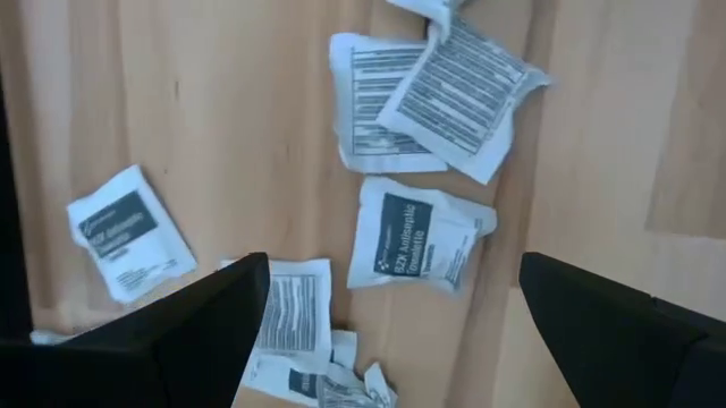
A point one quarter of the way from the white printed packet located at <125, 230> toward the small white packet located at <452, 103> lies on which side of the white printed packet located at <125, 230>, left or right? right
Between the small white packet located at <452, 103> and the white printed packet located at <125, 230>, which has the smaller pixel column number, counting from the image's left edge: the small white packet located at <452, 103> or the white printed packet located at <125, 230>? the white printed packet
